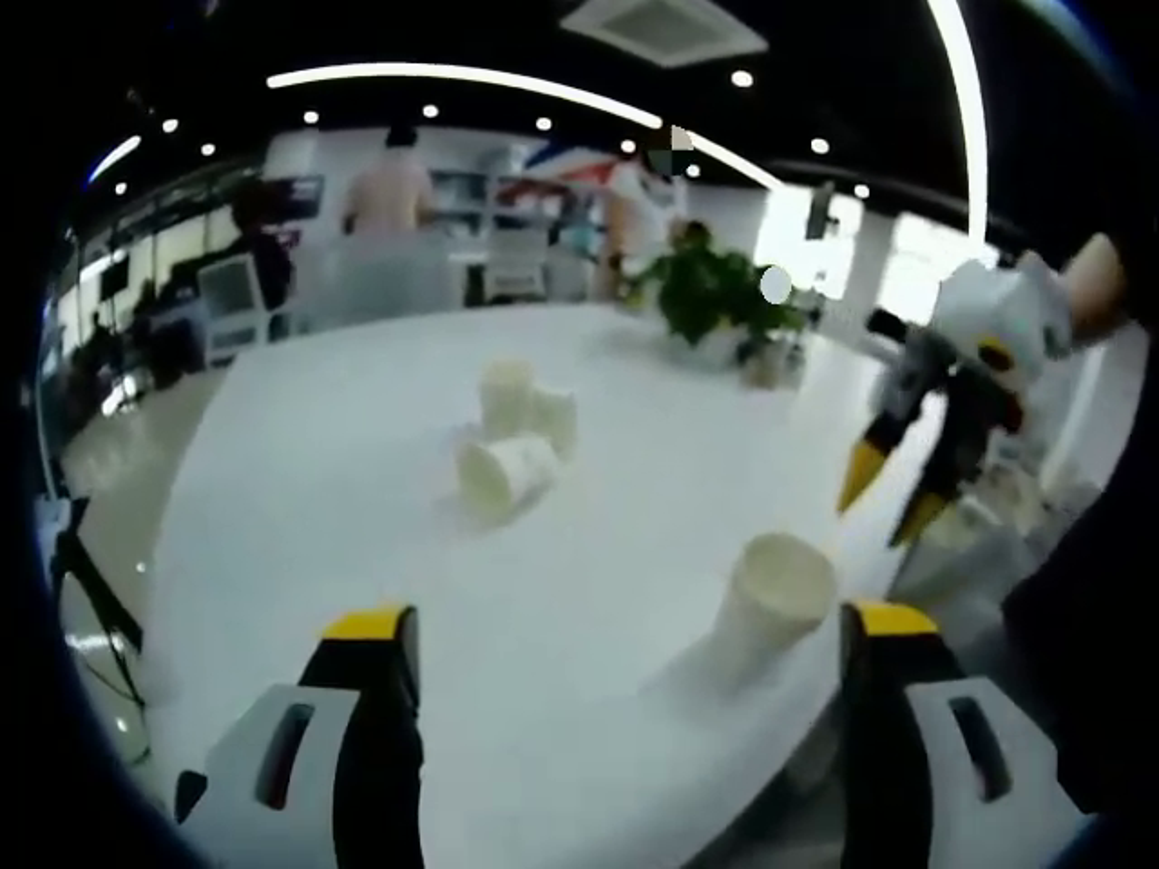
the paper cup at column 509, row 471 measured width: 6.7 cm.
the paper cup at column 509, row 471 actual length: 9.7 cm.
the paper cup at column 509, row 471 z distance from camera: 33.8 cm.
